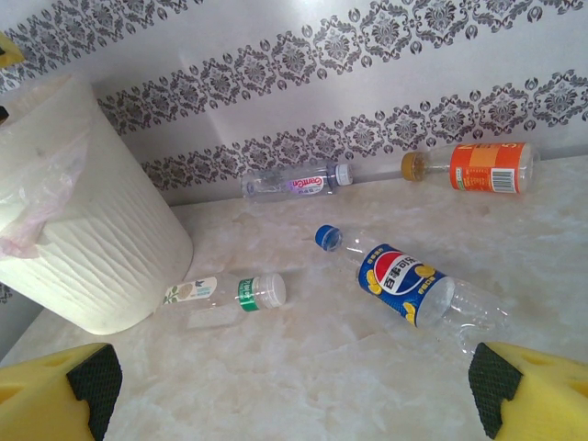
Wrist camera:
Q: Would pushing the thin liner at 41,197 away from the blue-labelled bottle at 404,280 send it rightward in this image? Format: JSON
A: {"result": "no"}
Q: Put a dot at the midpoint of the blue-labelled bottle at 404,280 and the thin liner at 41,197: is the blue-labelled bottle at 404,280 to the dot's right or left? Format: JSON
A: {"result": "right"}
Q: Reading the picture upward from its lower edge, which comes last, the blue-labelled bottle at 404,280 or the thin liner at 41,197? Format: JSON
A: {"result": "the thin liner"}
